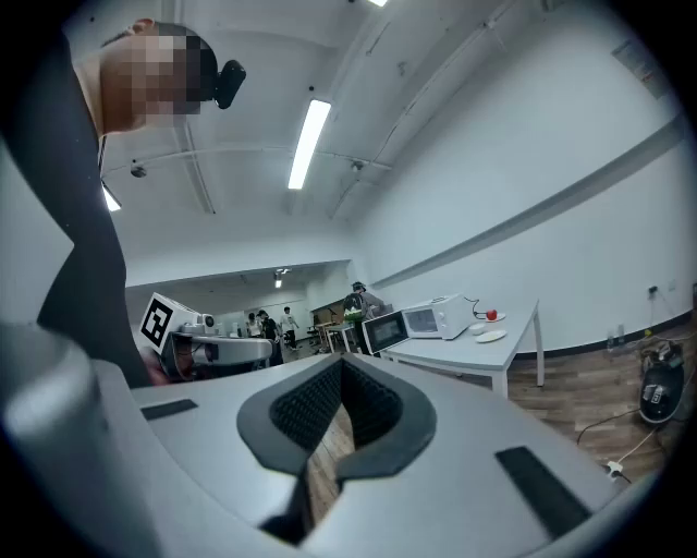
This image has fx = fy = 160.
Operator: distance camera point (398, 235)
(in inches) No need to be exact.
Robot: Estimated at 101 in.
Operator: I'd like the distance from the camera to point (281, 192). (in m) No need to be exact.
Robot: Depth: 2.79 m.
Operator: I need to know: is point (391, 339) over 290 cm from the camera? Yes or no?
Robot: no
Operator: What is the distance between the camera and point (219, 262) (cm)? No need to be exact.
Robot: About 243 cm.
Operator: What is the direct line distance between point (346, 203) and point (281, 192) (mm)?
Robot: Best guess: 1296 mm.
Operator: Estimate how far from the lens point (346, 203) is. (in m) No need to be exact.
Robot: Roughly 3.19 m from the viewpoint.
